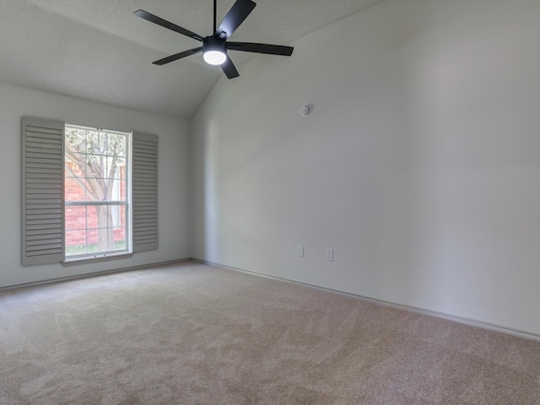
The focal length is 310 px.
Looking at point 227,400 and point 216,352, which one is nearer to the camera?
point 227,400

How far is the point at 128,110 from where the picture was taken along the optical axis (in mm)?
4837

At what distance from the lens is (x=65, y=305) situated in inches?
126

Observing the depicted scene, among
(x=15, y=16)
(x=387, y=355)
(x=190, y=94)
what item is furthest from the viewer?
(x=190, y=94)

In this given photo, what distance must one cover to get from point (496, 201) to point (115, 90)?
4.70 meters

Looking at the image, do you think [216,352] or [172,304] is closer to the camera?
[216,352]

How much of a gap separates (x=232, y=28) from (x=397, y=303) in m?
2.82

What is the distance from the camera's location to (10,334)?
100.0 inches

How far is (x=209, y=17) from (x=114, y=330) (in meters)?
3.20

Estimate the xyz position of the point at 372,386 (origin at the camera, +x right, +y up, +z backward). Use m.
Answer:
(0.59, -1.06, -1.79)

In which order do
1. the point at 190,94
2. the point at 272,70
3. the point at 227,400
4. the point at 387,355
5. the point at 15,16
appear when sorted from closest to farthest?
the point at 227,400, the point at 387,355, the point at 15,16, the point at 272,70, the point at 190,94

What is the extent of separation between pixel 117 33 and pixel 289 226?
3044 mm

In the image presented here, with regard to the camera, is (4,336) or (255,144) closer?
(4,336)

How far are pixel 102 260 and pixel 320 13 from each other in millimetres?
4340

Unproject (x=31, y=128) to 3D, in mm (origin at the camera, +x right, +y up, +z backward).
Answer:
(-2978, 922, -3917)

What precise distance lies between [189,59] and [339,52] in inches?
84.5

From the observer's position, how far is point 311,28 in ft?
11.9

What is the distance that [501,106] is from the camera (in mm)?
2447

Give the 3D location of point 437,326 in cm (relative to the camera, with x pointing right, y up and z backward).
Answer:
(141, -104, -259)

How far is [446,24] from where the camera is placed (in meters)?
2.70

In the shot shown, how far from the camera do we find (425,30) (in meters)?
2.81

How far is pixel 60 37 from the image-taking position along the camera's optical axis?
344cm

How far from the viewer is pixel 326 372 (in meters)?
1.93
